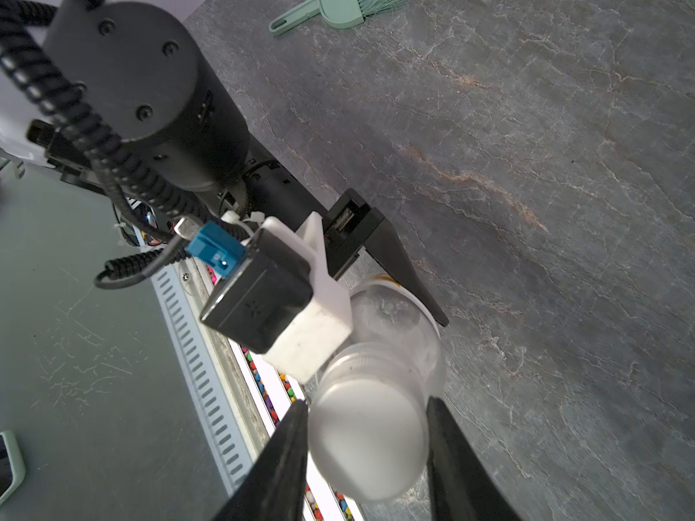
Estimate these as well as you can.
- How far into the scene is the white bottle cap at (367, 441), counting from the camera, in mm?
- Around 88 mm.
- Taking the spot at pixel (305, 305) as the closer one, how much farther is the spot at pixel (291, 80), in mm?
- Around 306 mm.
- The spot at pixel (527, 154) — depth, in mm?
- Around 297 mm.
